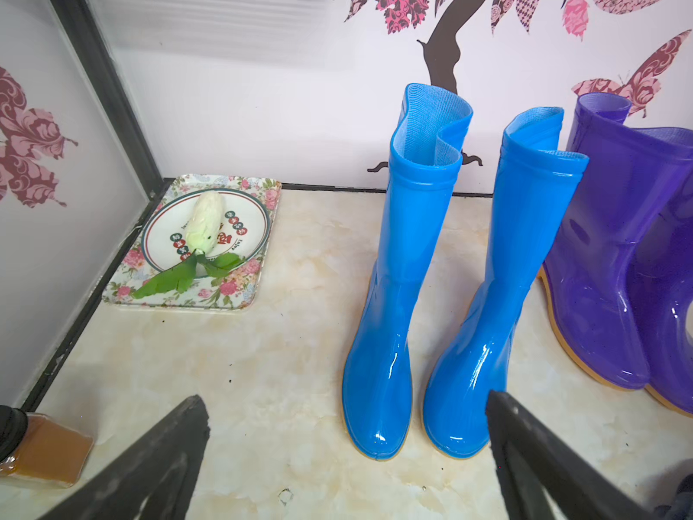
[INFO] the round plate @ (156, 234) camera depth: 47 cm
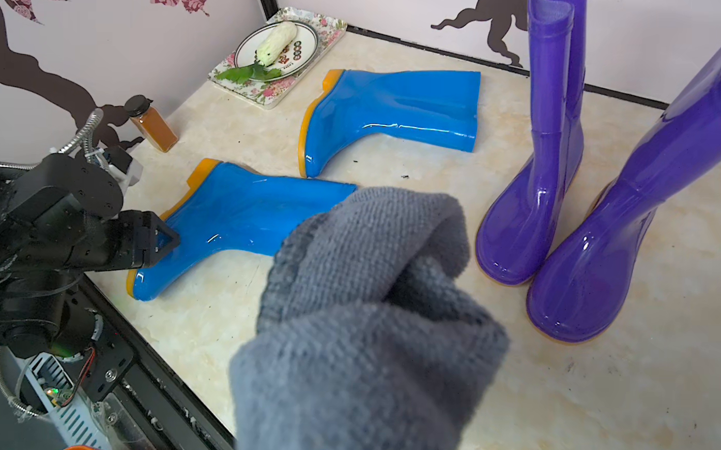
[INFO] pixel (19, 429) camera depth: 45 cm
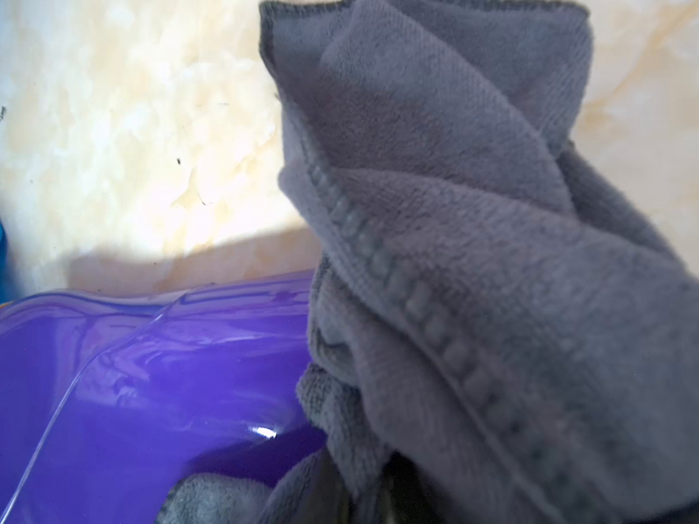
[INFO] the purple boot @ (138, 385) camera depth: 14 cm
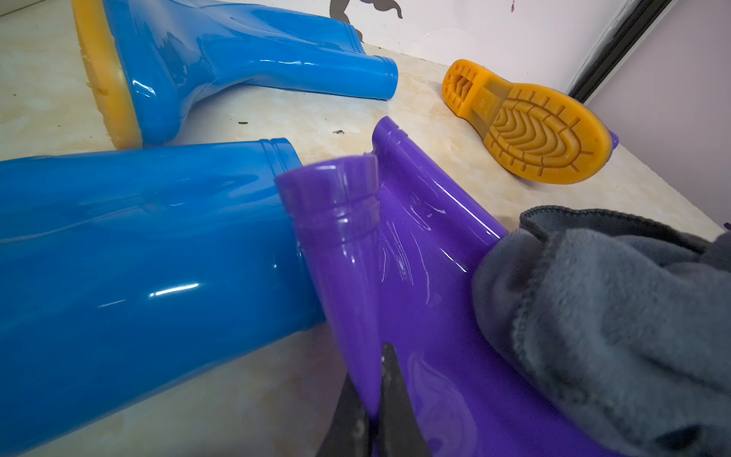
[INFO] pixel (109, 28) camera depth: 13 cm
